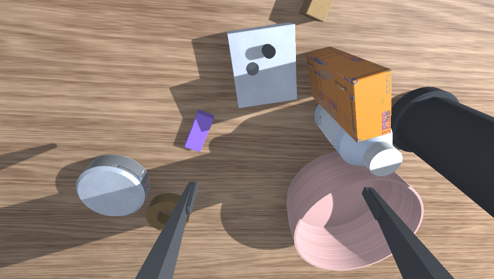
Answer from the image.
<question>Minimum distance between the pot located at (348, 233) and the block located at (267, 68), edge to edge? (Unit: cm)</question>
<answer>10.5</answer>
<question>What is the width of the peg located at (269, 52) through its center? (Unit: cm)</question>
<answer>1.2</answer>
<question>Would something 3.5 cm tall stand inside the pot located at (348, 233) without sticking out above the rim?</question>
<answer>Yes</answer>
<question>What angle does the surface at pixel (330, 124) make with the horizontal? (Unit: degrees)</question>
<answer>90</answer>
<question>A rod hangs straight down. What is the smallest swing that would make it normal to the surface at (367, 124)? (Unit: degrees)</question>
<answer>0</answer>
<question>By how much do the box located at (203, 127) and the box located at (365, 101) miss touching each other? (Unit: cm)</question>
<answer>12.7</answer>
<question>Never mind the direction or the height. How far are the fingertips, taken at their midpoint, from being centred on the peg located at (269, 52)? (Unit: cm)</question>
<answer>4.6</answer>
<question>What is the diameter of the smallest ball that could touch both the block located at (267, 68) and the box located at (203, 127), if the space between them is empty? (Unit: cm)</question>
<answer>3.6</answer>
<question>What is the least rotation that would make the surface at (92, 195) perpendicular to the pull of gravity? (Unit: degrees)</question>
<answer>0</answer>
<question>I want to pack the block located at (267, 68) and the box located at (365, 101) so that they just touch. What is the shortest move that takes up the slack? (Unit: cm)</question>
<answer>1.9</answer>
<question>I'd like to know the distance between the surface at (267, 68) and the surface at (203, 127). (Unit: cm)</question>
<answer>10.7</answer>
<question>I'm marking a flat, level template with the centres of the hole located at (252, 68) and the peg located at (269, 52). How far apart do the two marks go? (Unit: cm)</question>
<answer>2.4</answer>
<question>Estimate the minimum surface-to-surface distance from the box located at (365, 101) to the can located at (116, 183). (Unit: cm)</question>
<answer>24.6</answer>
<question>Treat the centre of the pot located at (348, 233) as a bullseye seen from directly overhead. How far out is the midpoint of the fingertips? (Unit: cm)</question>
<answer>22.9</answer>
